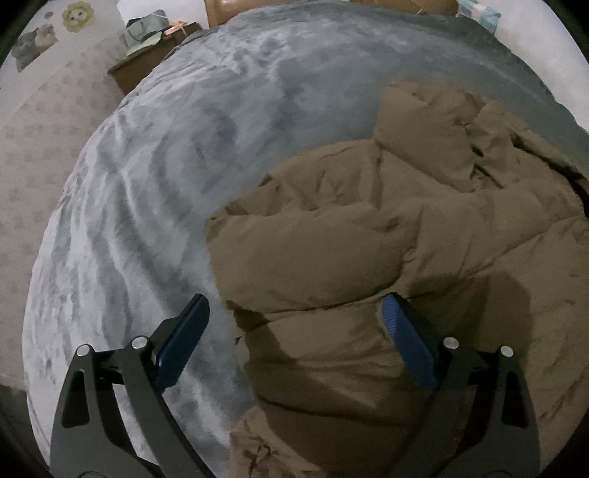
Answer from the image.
<question>Please tell me the depth of the point at x=133, y=224 as seen from the camera. Tell me briefly.</question>
<answer>Estimated at 20.3 cm.</answer>
<question>What is the depth separation between the point at x=321, y=318 and the point at x=106, y=219, the farther of the two? Tell me briefly.</question>
<answer>Close to 6.6 cm.</answer>
<question>Report the depth value at the point at x=436, y=313. Tell me briefly.</question>
<answer>12.9 cm.</answer>
<question>Depth reading at the point at x=319, y=79? Tell me briefly.</question>
<answer>Close to 30.2 cm.</answer>
